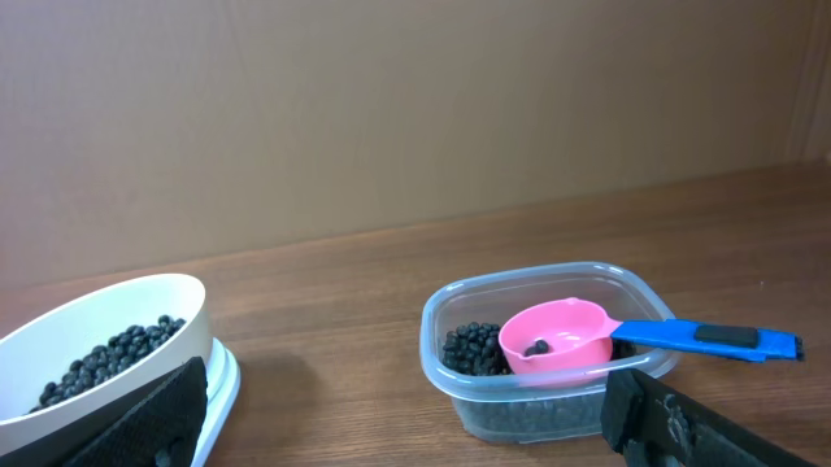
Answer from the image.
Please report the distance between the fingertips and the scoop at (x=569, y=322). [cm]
24.8cm.
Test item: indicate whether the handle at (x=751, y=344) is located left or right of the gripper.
Right.
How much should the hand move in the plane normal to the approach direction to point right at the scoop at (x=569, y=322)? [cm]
Right: 11.6cm and down: 11.9cm.
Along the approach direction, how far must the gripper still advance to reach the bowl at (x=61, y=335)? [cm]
21.6cm.
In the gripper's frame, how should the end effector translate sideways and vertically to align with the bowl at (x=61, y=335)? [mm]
Left: 302mm and down: 158mm.
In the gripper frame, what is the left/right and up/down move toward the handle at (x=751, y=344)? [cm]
Right: 16.8cm and down: 6.5cm.
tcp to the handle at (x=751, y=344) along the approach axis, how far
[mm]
94mm.
